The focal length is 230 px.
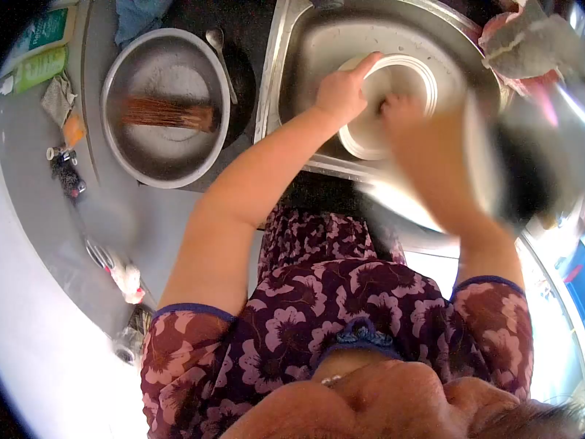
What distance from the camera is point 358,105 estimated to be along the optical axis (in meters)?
0.30

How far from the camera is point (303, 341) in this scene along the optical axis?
0.18 metres

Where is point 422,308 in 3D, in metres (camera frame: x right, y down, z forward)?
(0.123, 0.086, 0.178)

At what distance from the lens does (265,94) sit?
0.35 m

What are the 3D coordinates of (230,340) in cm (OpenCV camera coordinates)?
(-5.2, 9.8, 16.0)

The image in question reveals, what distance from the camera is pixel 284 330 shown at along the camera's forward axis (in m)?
0.18

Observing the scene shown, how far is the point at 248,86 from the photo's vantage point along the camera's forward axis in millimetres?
388

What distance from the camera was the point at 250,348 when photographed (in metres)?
0.16

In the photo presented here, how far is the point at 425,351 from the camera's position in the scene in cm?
14.2

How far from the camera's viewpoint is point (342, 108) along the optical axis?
0.29 m

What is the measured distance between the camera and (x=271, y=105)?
368 millimetres
